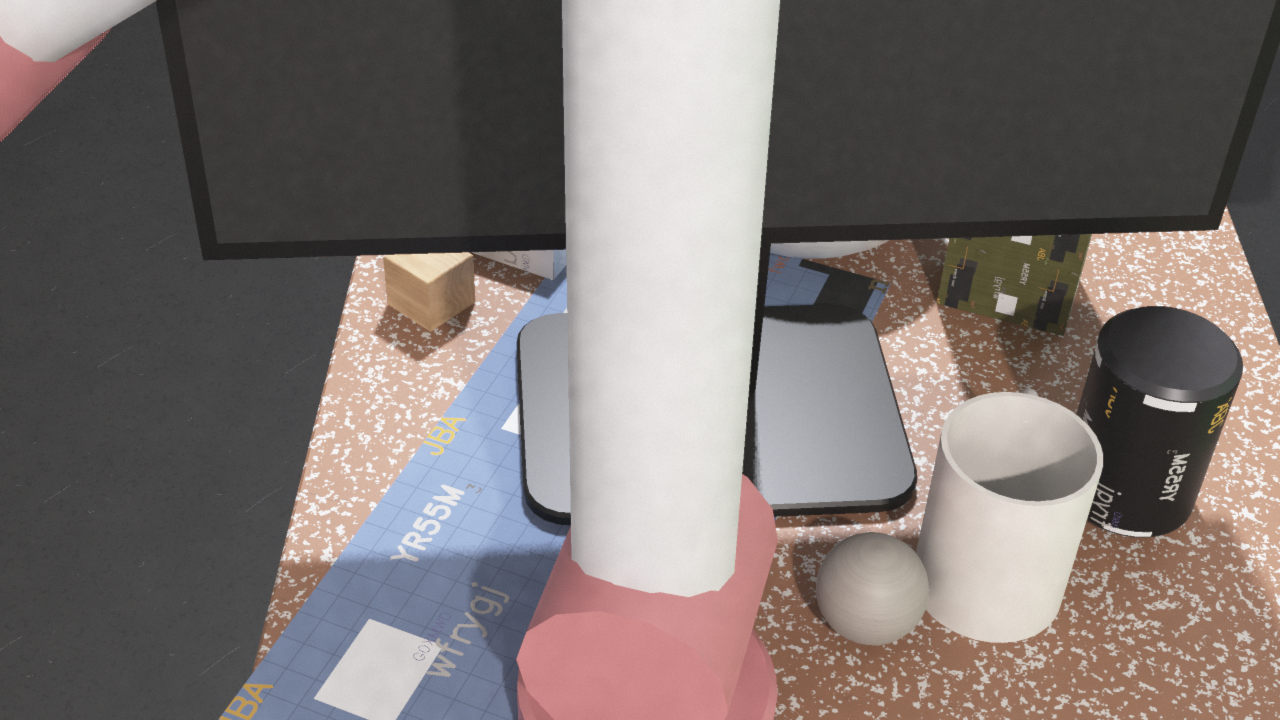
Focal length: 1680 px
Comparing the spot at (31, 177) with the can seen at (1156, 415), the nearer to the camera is the can seen at (1156, 415).
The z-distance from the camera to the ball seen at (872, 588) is 82 centimeters.
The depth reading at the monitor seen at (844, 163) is 86 centimeters.
